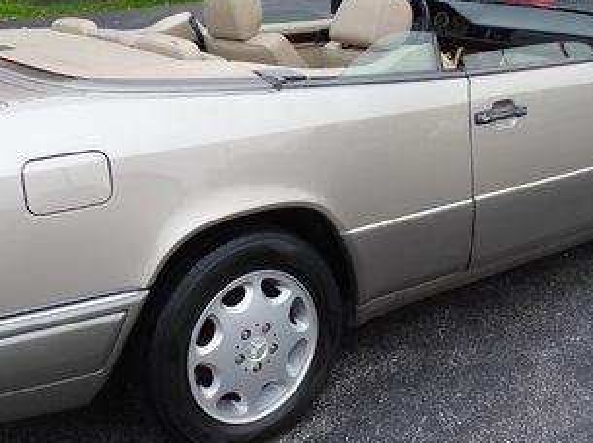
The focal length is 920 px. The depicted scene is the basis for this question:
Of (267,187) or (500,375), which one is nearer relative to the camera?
(267,187)

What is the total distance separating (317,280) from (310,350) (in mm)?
247

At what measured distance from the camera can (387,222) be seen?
2996 mm

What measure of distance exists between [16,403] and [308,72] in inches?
52.9

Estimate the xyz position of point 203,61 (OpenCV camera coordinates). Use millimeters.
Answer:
(-313, -538, 3030)

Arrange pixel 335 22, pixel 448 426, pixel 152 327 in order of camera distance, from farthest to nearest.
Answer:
1. pixel 335 22
2. pixel 448 426
3. pixel 152 327

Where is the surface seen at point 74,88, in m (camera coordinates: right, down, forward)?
(-0.63, -0.38, 2.57)

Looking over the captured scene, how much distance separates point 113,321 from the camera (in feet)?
8.08

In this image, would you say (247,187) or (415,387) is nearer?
(247,187)

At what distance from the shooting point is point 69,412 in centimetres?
315

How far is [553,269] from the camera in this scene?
4305 millimetres

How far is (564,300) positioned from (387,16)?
1.44 m

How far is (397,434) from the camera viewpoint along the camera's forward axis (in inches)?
120

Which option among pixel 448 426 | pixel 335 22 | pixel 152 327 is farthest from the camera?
pixel 335 22

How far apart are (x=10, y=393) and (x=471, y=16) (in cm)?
287

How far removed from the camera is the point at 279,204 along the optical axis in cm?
270

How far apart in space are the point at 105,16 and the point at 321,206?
1116 cm

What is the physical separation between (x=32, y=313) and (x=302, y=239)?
2.97 ft

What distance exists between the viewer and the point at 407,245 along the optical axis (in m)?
3.09

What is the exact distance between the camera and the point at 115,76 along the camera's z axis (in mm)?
2674

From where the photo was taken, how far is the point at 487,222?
3.29m

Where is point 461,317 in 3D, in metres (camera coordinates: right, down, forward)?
(0.68, 0.39, 3.86)
